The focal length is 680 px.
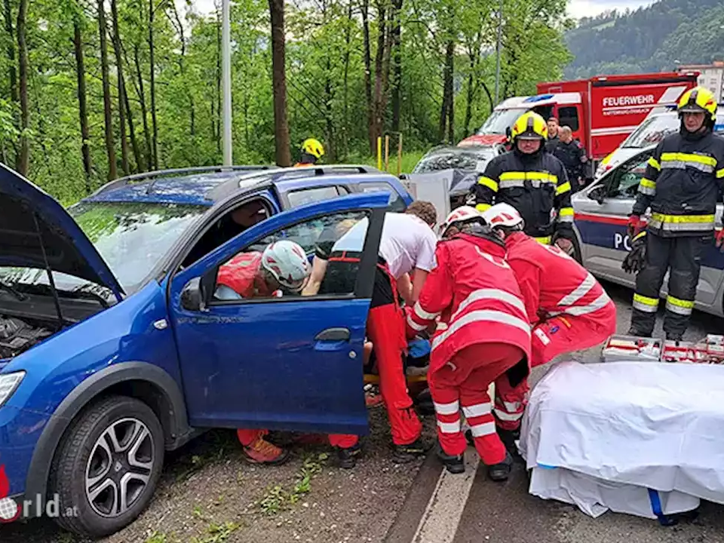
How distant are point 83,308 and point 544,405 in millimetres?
2396

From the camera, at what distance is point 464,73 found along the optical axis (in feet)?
102

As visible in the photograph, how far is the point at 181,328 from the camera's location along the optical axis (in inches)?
141

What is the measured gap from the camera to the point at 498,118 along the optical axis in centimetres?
1616

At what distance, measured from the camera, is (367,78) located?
26.9 meters

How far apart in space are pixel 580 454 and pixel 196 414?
1993mm

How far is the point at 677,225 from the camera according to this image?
17.0 ft

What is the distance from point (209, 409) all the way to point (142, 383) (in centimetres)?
40

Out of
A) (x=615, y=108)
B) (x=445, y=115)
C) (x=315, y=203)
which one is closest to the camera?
(x=315, y=203)

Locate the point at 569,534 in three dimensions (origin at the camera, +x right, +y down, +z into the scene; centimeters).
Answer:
(96, 122, 311)

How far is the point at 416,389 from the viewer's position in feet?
14.5

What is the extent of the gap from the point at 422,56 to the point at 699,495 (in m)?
28.5

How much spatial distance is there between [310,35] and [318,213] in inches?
957

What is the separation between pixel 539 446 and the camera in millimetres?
3255

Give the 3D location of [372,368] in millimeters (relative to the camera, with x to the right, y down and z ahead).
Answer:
(64, 559, 3894)

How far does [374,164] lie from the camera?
75.4 feet

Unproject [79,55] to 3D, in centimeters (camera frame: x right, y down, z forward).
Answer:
(-760, -582, 1838)

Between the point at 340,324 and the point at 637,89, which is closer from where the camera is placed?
the point at 340,324

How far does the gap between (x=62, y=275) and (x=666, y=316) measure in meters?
4.45

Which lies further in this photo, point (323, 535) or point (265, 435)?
point (265, 435)

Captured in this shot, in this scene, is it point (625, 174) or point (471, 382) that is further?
point (625, 174)

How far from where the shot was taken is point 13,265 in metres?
3.80

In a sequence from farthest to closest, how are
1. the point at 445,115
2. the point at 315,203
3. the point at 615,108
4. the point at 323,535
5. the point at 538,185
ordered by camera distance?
the point at 445,115
the point at 615,108
the point at 538,185
the point at 315,203
the point at 323,535
